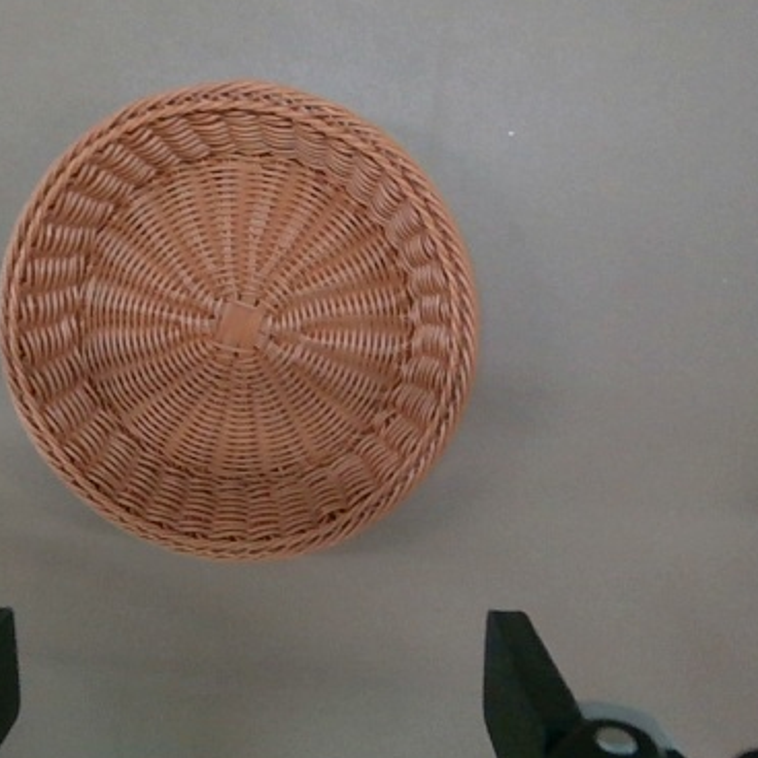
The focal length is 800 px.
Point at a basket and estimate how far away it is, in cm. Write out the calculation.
Pixel: (239, 293)
Edge pixels: (236, 83), (236, 557)
Size in the image = 557 - 83 = 474 px
Real size ~ 28.9 cm
Distance = focal length * real size / size in the image = 800 * 28.9 / 474 = 48.8 cm
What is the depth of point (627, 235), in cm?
52.2
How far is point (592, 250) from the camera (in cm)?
52.5
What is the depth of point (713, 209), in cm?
51.8
